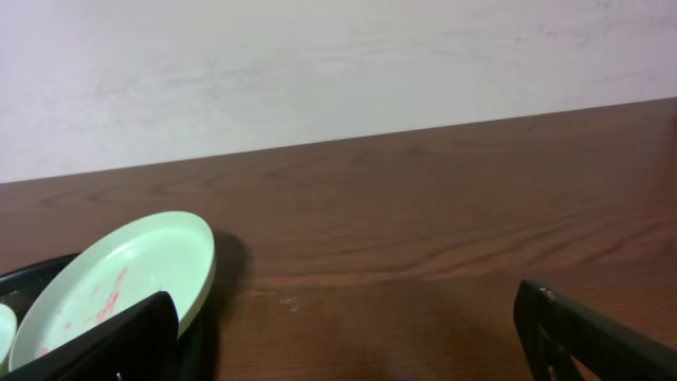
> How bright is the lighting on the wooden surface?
Fairly dim
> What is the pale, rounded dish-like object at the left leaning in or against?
It is leaning in or against a black object at the left edge.
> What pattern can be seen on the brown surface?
It has a dark wood-grain pattern.
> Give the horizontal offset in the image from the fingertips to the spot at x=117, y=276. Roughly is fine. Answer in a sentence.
It's 0.22 metres left.
